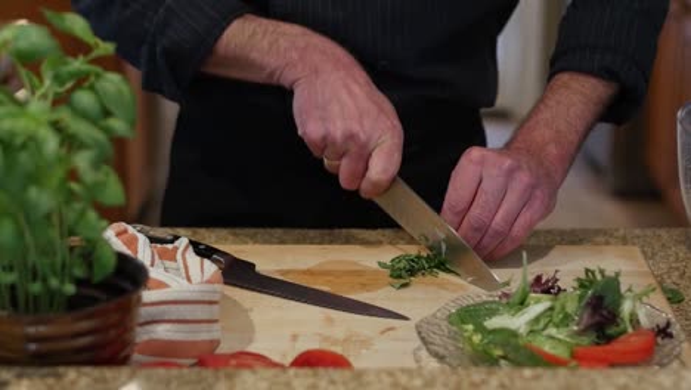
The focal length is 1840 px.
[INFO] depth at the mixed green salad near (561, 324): 1.634 meters
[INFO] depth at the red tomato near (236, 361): 1.518 meters
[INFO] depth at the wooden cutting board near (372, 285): 1.889 meters
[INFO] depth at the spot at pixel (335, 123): 1.970 meters
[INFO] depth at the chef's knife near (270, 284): 1.856 meters
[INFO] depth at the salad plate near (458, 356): 1.655 meters
